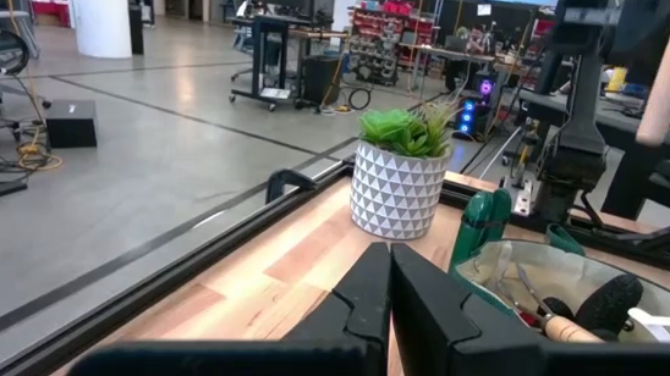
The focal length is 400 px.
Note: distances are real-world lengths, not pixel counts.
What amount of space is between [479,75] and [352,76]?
184.1 cm

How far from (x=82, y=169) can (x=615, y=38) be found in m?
2.884

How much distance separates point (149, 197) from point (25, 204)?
0.580 meters

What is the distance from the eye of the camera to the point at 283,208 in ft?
1.893

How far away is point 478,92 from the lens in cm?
420.9

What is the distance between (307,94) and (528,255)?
4.353m

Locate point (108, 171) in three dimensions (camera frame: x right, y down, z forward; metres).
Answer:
(-1.432, -0.104, 2.562)

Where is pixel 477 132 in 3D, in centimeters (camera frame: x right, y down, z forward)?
(152.3, -59.4, 415.3)

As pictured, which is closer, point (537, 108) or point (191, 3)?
point (537, 108)

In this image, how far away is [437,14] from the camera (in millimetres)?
4612

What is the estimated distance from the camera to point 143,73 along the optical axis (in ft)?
16.326

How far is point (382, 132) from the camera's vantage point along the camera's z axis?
0.530 m

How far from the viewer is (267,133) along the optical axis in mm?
3554

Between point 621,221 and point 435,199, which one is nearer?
point 435,199

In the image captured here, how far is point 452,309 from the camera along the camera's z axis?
0.067 m

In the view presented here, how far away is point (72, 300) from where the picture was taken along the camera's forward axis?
1.537 meters

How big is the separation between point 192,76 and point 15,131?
8.500 feet

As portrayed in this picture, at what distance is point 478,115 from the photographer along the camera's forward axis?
411.4 cm

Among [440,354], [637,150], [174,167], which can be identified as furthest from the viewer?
[174,167]

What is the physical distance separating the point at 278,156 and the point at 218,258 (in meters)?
2.678

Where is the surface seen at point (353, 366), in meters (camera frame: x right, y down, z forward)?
(0.002, 0.016, 0.035)

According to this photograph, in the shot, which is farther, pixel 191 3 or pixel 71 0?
pixel 191 3

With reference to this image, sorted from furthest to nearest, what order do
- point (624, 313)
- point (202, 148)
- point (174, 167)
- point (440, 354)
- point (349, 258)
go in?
1. point (202, 148)
2. point (174, 167)
3. point (349, 258)
4. point (624, 313)
5. point (440, 354)
